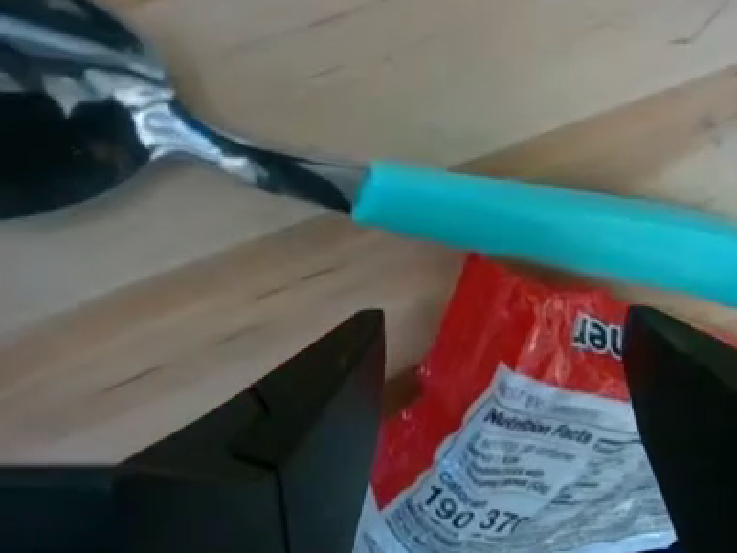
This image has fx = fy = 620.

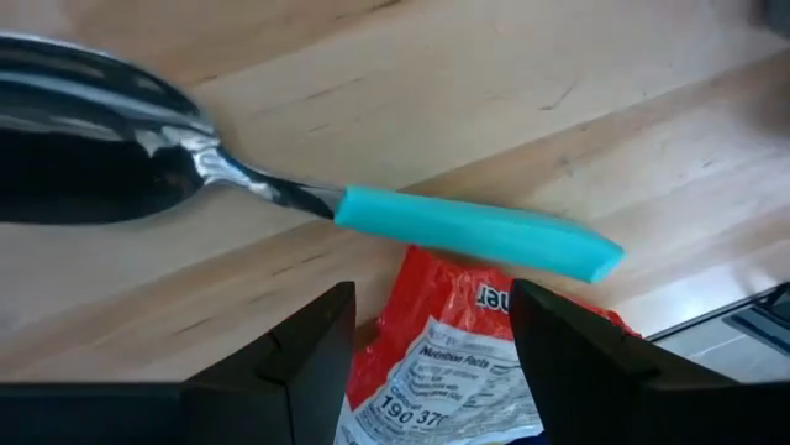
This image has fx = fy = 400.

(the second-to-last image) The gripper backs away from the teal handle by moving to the left.
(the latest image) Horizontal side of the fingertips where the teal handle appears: right
